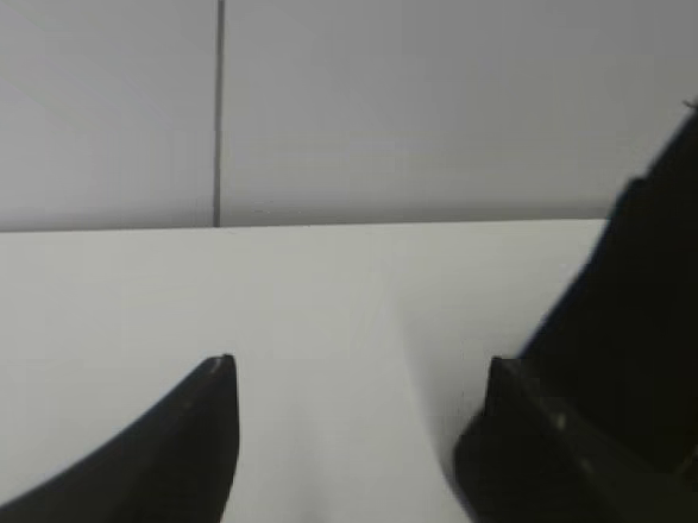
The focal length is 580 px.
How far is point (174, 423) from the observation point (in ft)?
0.30

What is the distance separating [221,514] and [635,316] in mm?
166

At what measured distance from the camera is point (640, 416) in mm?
225

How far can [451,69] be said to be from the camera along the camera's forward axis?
1.378 ft

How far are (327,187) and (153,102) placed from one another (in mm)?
143

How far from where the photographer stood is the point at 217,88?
1.255 ft

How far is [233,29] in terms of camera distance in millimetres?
363

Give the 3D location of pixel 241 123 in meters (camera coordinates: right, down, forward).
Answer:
(-0.074, -0.096, 0.403)

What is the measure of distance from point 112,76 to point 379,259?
0.21 metres

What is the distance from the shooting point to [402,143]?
44.7cm

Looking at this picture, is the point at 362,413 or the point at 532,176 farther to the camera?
the point at 532,176

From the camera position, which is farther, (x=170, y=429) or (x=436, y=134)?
(x=436, y=134)

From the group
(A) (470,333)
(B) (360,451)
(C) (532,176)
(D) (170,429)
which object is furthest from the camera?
(C) (532,176)

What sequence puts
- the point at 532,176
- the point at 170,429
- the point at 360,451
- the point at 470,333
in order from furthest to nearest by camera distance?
the point at 532,176 → the point at 470,333 → the point at 360,451 → the point at 170,429

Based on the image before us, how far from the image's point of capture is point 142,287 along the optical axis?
37.7 cm

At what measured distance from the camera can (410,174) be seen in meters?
0.47

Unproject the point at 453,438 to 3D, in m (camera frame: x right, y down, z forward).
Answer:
(0.053, 0.090, 0.302)

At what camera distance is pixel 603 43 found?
17.33 inches

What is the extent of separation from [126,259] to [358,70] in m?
0.20

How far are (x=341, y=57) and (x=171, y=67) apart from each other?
11.1 cm

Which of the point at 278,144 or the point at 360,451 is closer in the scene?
the point at 360,451

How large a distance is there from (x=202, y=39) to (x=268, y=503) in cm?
26.9

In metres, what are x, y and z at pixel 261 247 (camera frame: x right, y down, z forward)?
(-0.064, -0.010, 0.424)
